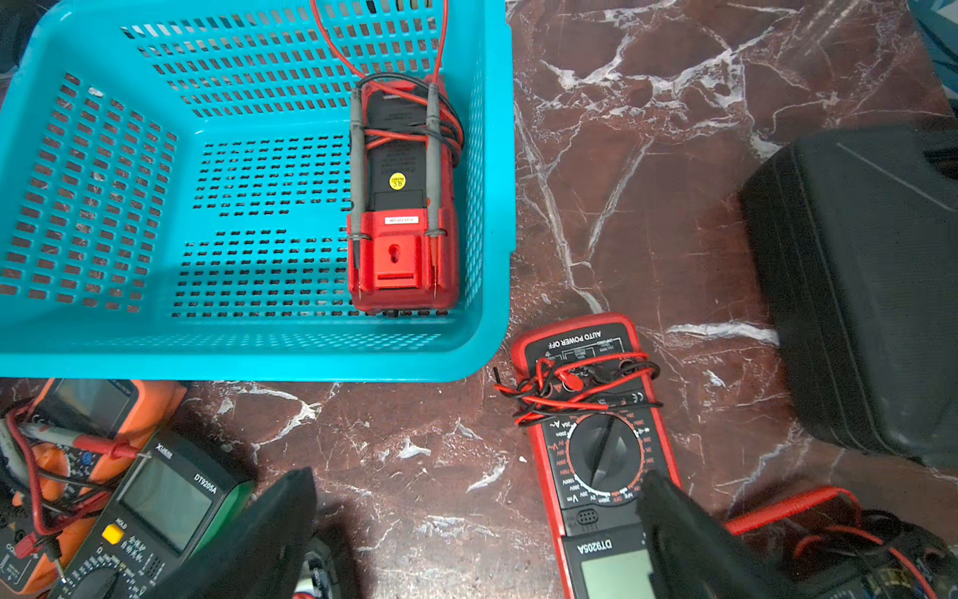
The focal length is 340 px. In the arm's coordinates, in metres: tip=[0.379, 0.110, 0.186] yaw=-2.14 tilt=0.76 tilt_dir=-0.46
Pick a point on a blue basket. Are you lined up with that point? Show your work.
Blue basket: at (248, 358)
Going straight down, the gripper lands at: (493, 434)
Offset right in the picture ≈ -0.127 m
Offset up in the picture ≈ 0.041 m
Picture right, in the arm's axes = (cos(yaw), sin(yaw)) = (cos(-2.14), sin(-2.14)) = (-0.539, -0.842)
Picture up, in the arm's axes = (-sin(yaw), cos(yaw)) = (0.842, -0.539)
Move = offset right × picture right + offset up × picture up = -0.127 × (-0.539, -0.842) + 0.041 × (0.842, -0.539) = (0.103, 0.085) m
Goal = tip + move = (0.379, 0.110) + (0.103, 0.085) = (0.482, 0.195) m
Length of the move = √(0.103² + 0.085²) = 0.134 m
Lined up (within 0.02 m)? 0.134 ≥ 0.02, so no
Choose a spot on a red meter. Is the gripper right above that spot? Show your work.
Red meter: at (405, 208)
Going straight down, the gripper lands at: (493, 434)
Offset right in the picture ≈ -0.063 m
Offset up in the picture ≈ 0.150 m
Picture right, in the arm's axes = (cos(yaw), sin(yaw)) = (cos(-2.14), sin(-2.14)) = (-0.539, -0.842)
Picture up, in the arm's axes = (-sin(yaw), cos(yaw)) = (0.842, -0.539)
Move = offset right × picture right + offset up × picture up = -0.063 × (-0.539, -0.842) + 0.150 × (0.842, -0.539) = (0.160, -0.028) m
Goal = tip + move = (0.379, 0.110) + (0.160, -0.028) = (0.539, 0.082) m
Length of the move = √(0.160² + (-0.028)²) = 0.162 m
Lined up (within 0.02 m)? 0.162 ≥ 0.02, so no
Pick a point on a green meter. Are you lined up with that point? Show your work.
Green meter: at (165, 507)
Going straight down, the gripper lands at: (493, 434)
Offset right in the picture ≈ -0.238 m
Offset up in the picture ≈ -0.050 m
Picture right, in the arm's axes = (cos(yaw), sin(yaw)) = (cos(-2.14), sin(-2.14)) = (-0.539, -0.842)
Picture up, in the arm's axes = (-sin(yaw), cos(yaw)) = (0.842, -0.539)
Move = offset right × picture right + offset up × picture up = -0.238 × (-0.539, -0.842) + (-0.050) × (0.842, -0.539) = (0.086, 0.227) m
Goal = tip + move = (0.379, 0.110) + (0.086, 0.227) = (0.465, 0.337) m
Length of the move = √(0.086² + 0.227²) = 0.243 m
Lined up (within 0.02 m)? 0.243 ≥ 0.02, so no
